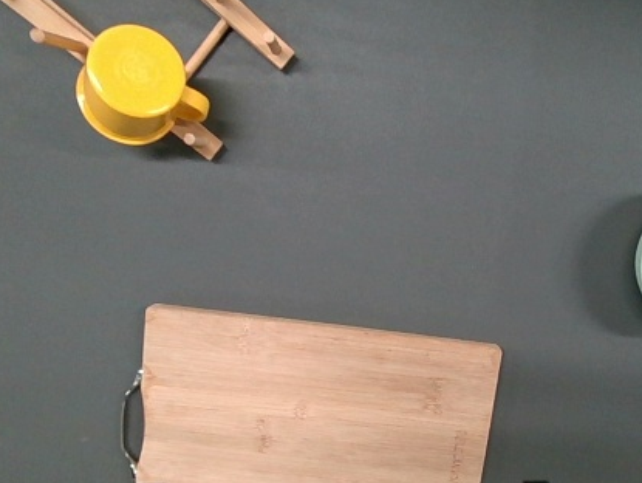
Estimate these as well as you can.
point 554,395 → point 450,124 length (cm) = 28
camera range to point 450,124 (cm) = 54
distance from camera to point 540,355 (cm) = 55
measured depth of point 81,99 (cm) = 50
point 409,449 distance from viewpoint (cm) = 55
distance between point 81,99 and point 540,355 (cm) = 46
